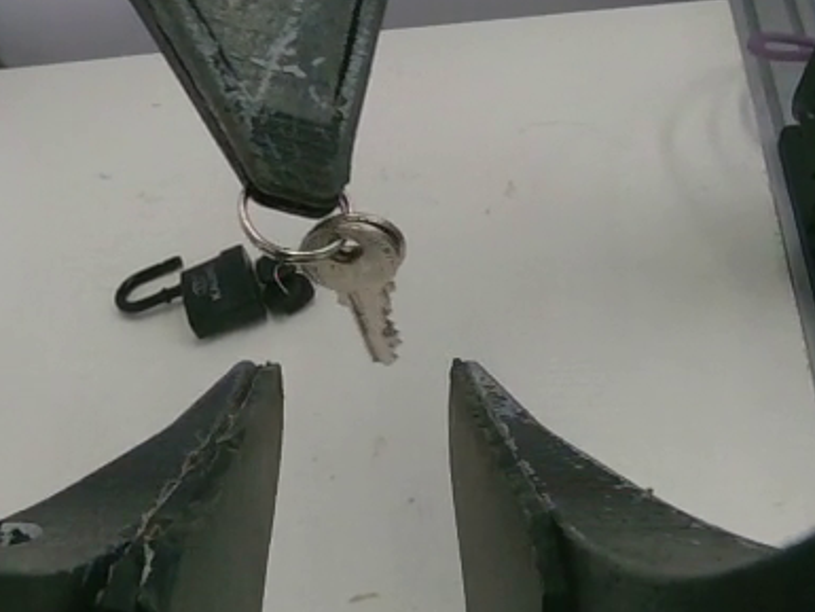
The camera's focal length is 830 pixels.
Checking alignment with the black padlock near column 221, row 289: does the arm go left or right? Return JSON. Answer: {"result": "left"}
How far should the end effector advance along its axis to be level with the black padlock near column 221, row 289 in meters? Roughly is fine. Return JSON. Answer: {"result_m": 0.26}
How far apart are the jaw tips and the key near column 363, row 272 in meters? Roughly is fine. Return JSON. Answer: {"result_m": 0.03}
